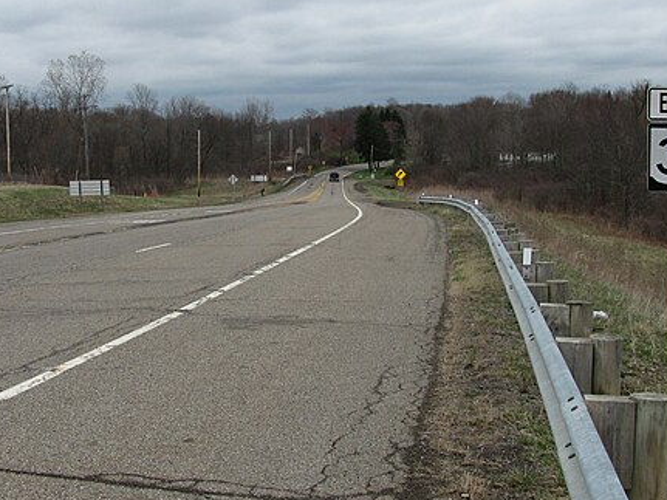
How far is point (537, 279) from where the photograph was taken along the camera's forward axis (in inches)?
418

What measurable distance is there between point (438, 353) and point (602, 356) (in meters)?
3.82

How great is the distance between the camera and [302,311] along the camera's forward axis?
12048mm

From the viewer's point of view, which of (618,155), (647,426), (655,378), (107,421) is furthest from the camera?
(618,155)

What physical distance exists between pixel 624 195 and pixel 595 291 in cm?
5493

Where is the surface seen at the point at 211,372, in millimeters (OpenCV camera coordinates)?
(-1094, 1084, 8366)

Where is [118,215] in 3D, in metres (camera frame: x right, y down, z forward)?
(-10.21, -1.60, 43.72)

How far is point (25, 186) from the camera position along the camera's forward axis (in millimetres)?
59235

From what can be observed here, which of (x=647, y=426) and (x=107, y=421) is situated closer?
(x=647, y=426)

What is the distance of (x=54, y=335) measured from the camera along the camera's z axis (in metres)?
10.0

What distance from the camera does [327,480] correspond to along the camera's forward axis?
5.62m

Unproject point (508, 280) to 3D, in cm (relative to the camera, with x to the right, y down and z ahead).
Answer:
(214, 37, 1177)

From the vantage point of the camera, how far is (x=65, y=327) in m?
10.5

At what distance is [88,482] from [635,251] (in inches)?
1331

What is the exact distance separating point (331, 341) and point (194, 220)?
26921 millimetres

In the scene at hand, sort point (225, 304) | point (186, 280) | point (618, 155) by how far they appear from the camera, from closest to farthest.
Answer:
1. point (225, 304)
2. point (186, 280)
3. point (618, 155)

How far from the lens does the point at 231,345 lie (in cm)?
961

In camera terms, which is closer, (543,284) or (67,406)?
(67,406)

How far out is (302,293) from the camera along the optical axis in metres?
13.8

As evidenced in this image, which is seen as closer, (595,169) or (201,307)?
(201,307)

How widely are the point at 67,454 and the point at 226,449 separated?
101cm

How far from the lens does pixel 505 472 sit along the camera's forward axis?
5807mm

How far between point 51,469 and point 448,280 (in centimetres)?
1137
